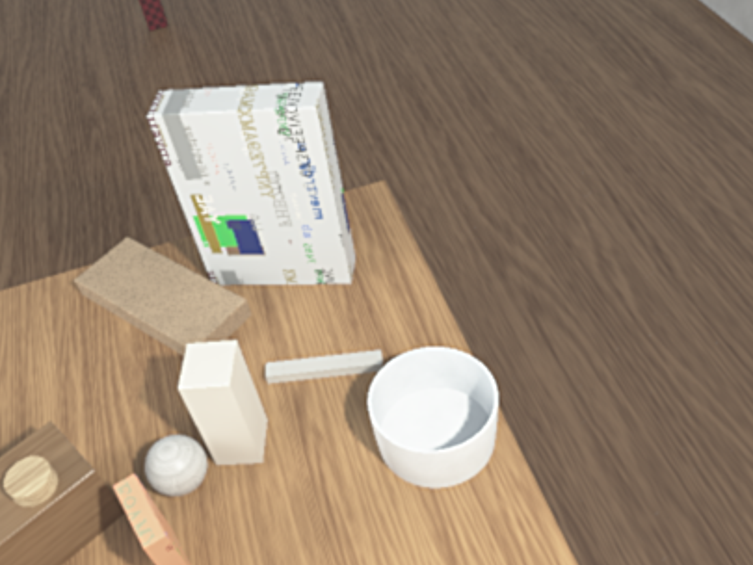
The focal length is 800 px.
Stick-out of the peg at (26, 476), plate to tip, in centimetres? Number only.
1.3
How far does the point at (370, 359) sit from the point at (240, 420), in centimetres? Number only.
12.6
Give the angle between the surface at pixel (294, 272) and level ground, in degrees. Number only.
90
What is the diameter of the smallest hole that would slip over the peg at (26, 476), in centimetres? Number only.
3.0
